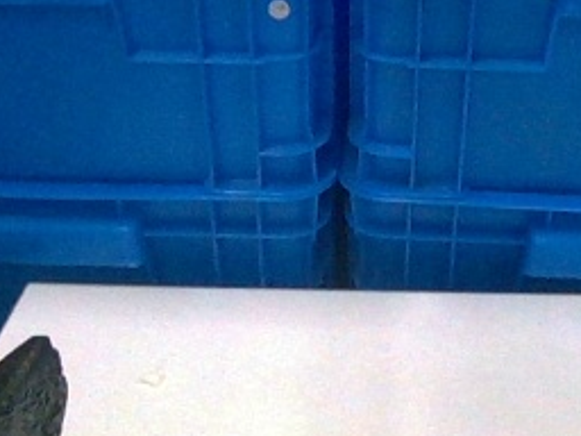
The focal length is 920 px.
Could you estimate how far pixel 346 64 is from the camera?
0.50 meters

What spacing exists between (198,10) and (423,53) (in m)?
0.11

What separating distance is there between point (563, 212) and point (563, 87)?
72 mm

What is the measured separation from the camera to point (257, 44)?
456 mm

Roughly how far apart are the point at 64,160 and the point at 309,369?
0.569ft

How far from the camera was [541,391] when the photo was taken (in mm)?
446

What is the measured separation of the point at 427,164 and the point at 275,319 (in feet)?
0.38

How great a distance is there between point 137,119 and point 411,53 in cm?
14.7

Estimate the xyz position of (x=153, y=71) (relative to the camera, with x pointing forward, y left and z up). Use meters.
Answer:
(0.468, 0.069, 0.075)

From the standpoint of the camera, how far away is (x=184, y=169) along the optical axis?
19.70 inches

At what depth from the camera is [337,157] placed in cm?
51.2

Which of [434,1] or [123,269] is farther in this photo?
[123,269]

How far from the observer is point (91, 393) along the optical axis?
461 mm

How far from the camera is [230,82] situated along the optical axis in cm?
47.0

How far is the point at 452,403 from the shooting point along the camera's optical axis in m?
0.44

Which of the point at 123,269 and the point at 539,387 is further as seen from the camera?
the point at 123,269

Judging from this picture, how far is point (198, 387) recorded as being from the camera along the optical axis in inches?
18.12

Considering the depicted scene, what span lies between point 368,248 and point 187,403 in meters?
0.14

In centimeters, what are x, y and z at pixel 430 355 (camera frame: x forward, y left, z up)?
(47.0, -7.2, -7.0)

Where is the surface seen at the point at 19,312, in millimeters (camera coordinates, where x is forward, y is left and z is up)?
(511, 144, -50)
